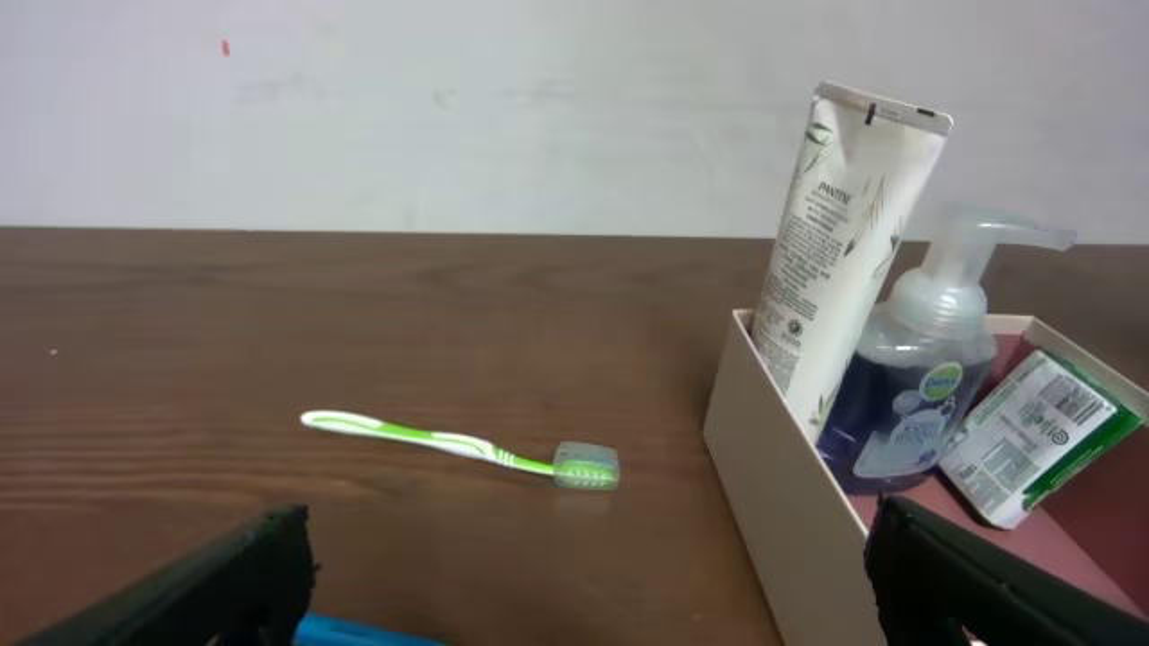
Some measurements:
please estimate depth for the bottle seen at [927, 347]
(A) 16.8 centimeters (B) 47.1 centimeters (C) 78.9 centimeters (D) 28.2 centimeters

D

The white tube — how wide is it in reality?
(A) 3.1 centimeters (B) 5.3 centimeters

B

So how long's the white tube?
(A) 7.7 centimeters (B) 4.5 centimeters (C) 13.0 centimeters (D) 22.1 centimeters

C

